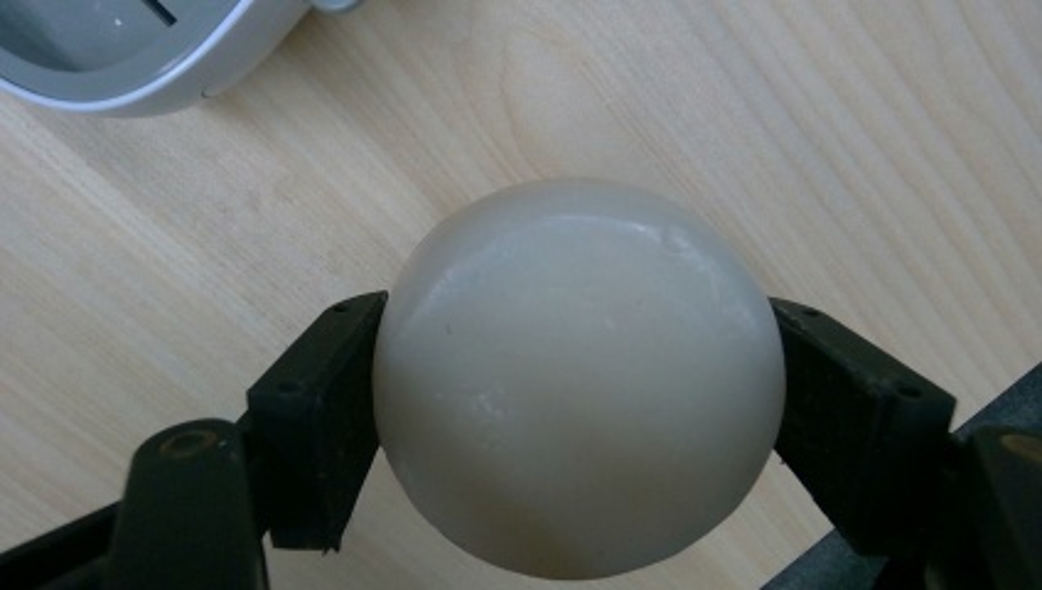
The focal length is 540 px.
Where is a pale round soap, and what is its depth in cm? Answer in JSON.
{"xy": [581, 367], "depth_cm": 7.5}
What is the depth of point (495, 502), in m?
0.081
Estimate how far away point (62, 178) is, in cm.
15.3
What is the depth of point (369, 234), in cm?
16.6
